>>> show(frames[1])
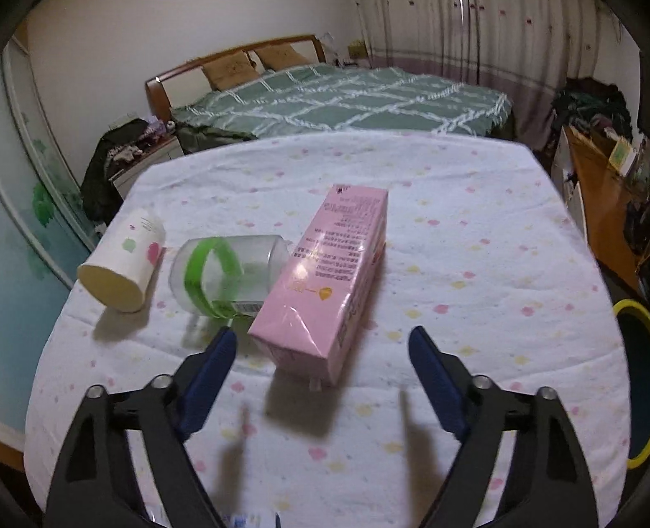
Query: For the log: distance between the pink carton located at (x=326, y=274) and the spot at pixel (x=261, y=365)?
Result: 74 mm
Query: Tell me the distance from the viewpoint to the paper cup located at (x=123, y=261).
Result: 160 mm
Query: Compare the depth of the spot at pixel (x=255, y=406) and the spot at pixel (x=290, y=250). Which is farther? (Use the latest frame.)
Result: the spot at pixel (x=290, y=250)
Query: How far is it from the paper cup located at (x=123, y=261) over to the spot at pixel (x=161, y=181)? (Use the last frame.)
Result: 235 mm
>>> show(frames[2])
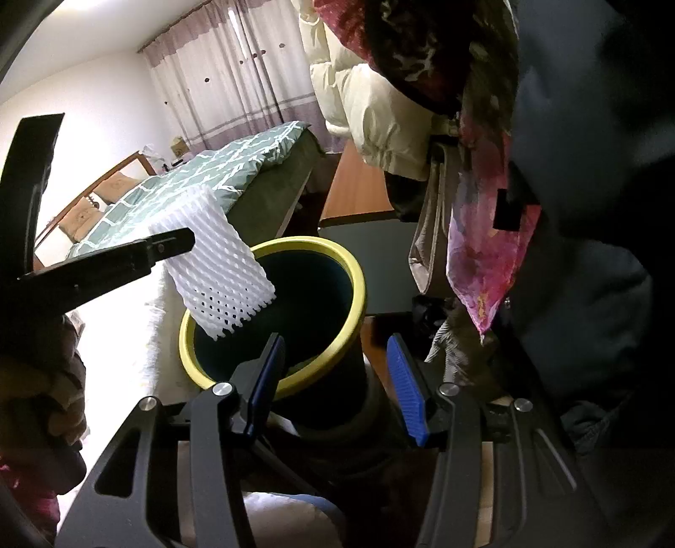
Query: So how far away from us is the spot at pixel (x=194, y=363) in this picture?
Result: 245 mm
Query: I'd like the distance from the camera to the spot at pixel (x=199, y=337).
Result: 299 mm
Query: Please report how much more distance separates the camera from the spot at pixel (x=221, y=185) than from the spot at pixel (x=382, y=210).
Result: 429 mm
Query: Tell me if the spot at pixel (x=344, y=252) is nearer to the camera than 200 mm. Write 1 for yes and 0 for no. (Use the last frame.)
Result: 0
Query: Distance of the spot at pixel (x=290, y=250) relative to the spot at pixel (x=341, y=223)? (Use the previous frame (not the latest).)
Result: 72 mm
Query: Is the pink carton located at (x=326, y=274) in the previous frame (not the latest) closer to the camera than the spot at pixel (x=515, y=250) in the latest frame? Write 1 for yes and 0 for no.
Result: 1
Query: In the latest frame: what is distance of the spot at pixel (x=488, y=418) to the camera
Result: 63 mm
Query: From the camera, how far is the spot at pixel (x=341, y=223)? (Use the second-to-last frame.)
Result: 149 mm
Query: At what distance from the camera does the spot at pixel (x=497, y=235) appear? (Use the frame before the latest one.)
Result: 192 mm
